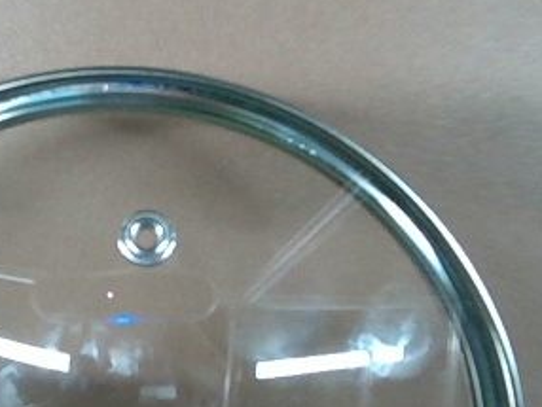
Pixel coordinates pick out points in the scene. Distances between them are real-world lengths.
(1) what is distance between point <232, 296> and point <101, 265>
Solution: 3.7 cm
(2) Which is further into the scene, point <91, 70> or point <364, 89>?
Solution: Point <364, 89>
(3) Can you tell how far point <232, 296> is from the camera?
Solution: 20.4 cm
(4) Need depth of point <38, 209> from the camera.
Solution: 19.3 cm
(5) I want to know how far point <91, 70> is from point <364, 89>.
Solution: 7.7 cm
